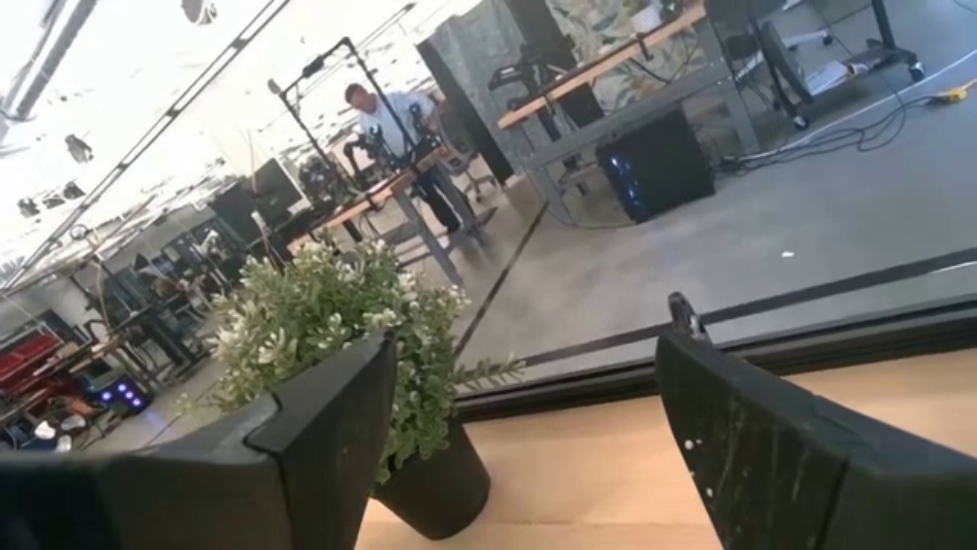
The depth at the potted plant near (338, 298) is 11.5 inches.
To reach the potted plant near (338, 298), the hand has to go left.
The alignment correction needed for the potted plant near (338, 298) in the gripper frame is 3.9 inches to the left and 2.4 inches down.
